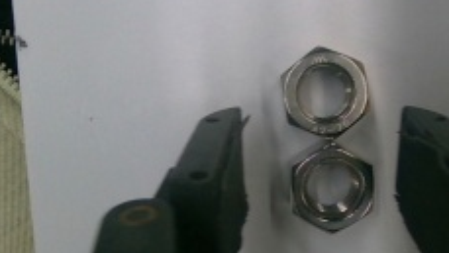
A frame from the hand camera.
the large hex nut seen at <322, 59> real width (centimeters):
2.1
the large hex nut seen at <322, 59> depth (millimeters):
110
